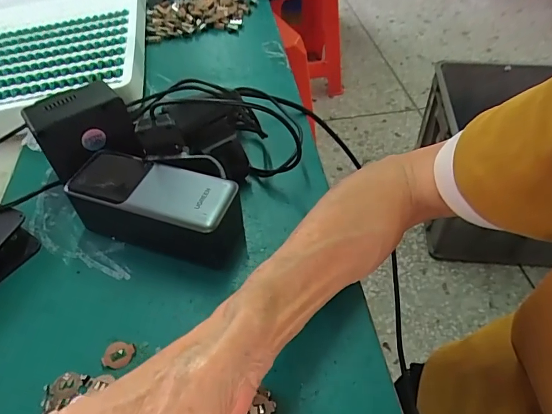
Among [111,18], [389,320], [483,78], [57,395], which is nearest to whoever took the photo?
[57,395]

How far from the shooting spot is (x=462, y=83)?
123.7cm

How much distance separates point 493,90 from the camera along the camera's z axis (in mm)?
1249

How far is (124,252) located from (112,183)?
0.06 metres

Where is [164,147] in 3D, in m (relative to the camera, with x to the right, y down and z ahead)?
(-0.093, -0.049, 0.343)

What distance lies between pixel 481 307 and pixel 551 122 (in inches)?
41.38

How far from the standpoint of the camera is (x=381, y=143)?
1.62 meters

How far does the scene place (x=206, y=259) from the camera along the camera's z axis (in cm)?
32.5

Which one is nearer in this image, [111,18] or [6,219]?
[6,219]

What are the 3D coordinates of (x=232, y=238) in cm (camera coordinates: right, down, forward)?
(-3.5, 2.6, 33.3)

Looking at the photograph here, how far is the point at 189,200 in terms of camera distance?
1.007ft

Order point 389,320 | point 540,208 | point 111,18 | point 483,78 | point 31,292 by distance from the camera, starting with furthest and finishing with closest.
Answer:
point 483,78 → point 389,320 → point 111,18 → point 31,292 → point 540,208

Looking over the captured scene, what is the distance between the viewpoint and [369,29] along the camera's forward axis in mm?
2498

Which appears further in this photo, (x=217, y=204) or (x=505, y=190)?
(x=217, y=204)

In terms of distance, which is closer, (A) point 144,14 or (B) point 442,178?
(B) point 442,178

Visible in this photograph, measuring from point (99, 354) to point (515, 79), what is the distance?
1395 mm

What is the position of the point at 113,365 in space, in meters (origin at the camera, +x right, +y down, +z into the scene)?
(-0.107, 0.105, 0.272)

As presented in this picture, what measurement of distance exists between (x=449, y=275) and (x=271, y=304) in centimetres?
111.2

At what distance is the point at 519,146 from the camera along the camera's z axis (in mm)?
233

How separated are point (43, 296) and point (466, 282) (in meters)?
1.14

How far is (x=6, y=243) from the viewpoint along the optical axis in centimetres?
32.1

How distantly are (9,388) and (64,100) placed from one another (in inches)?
8.84

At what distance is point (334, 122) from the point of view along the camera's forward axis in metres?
1.69
